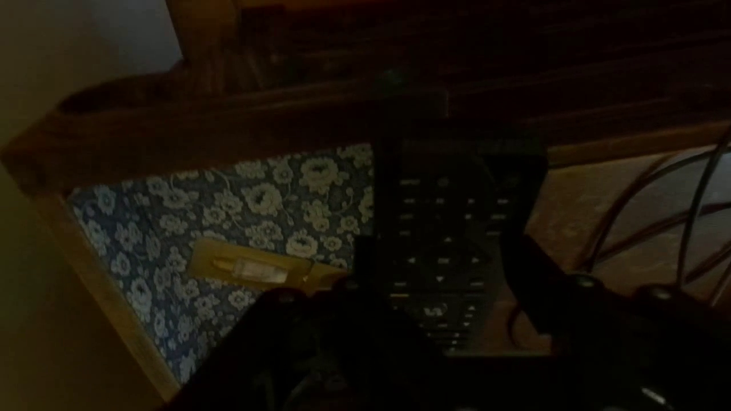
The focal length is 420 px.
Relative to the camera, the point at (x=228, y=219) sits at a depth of 24.6 cm.
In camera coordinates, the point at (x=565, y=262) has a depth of 36.2 cm.
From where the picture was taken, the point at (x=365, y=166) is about 24.0 cm away.
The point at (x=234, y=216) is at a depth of 24.5 cm.
